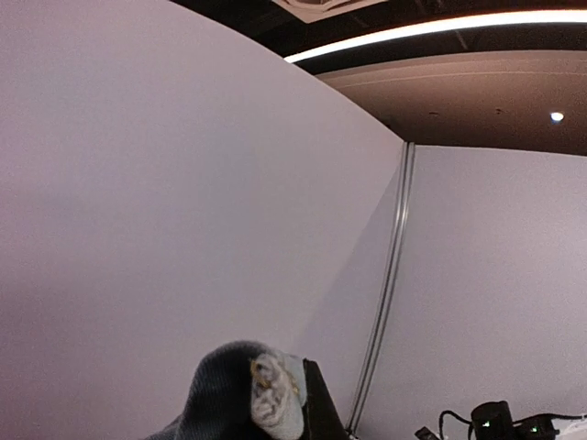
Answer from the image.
Please give distance of the spot at (350, 135) from the spot at (223, 33). (in cm)
About 33.7 centimetres
In this picture, how far from the camera is the spot at (223, 33)? (in cm)
About 40.7 centimetres
How much distance separates the camera from the spot at (516, 335)? (in cm)
About 60.6 centimetres
Determine the distance from the spot at (107, 165) to the spot at (356, 316). (in cm)
About 62.9 centimetres
The spot at (134, 269) — depth? (in cm)
About 35.7 centimetres
